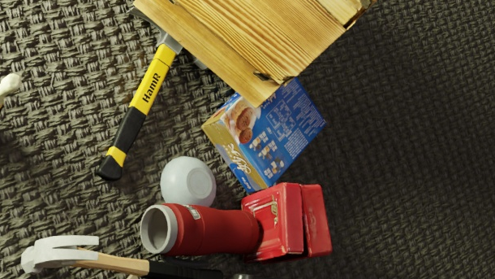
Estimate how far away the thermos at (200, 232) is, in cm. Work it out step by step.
Edge pixels: (140, 229), (260, 229)
Actual size across the line of sight ≈ 20.0 cm
Apparent size = 260 - 140 = 120 px
Focal length ≈ 740 px
Distance = focal length × actual size / apparent size = 740 × 20.0 / 120 = 123.3 cm
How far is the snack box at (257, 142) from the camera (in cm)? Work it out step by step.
Edge pixels: (224, 160), (311, 99)
Actual size across the line of sight ≈ 19.3 cm
Apparent size = √((311 - 224)² + (160 - 99)²) = 106 px
Distance = focal length × actual size / apparent size = 740 × 19.3 / 106 = 134.7 cm
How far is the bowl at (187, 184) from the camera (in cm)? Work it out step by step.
Edge pixels: (159, 182), (216, 182)
Actual size across the line of sight ≈ 9.6 cm
Apparent size = 216 - 159 = 57 px
Distance = focal length × actual size / apparent size = 740 × 9.6 / 57 = 124.6 cm
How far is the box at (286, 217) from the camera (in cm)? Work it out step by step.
Edge pixels: (241, 207), (325, 207)
Actual size across the line of sight ≈ 14.5 cm
Apparent size = 325 - 241 = 84 px
Distance = focal length × actual size / apparent size = 740 × 14.5 / 84 = 127.7 cm
